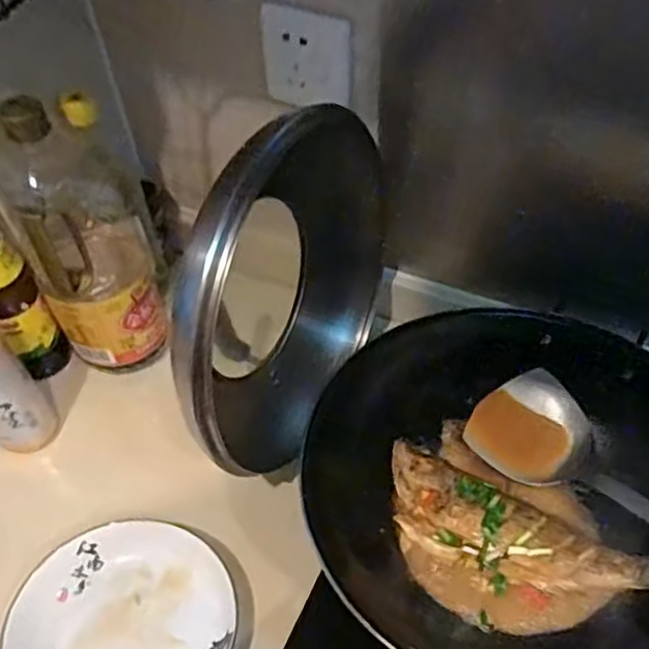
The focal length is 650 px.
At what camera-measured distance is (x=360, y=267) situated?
2.379 feet

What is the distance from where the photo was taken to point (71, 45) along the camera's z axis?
2.232 ft

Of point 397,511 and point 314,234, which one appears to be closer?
point 397,511

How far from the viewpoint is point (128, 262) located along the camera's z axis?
755 millimetres

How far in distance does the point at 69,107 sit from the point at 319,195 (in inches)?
9.98

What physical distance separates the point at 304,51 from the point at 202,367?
1.094 ft

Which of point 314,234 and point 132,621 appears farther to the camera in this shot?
point 314,234

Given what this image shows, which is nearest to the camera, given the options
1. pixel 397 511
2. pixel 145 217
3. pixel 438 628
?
pixel 438 628

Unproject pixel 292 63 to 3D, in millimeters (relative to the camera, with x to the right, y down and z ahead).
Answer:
(-25, -229, 663)

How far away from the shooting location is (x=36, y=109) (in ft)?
1.944

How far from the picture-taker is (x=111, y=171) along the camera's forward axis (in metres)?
0.756

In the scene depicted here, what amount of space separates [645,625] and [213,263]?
42.6 centimetres

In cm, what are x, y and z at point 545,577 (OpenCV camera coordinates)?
(18.3, 20.9, 49.7)

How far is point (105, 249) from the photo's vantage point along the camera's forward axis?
0.723 metres

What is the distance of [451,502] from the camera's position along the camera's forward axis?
53.8 centimetres

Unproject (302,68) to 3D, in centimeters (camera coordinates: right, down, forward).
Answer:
(-1.7, -22.5, 66.6)

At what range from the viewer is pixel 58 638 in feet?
1.840

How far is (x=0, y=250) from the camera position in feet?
2.237

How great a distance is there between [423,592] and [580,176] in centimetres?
47.0

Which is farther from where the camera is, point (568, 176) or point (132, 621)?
point (568, 176)

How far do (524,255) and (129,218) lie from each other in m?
0.442

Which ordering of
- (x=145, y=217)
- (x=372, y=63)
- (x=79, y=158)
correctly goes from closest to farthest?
(x=372, y=63)
(x=79, y=158)
(x=145, y=217)

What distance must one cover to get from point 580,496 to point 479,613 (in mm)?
157
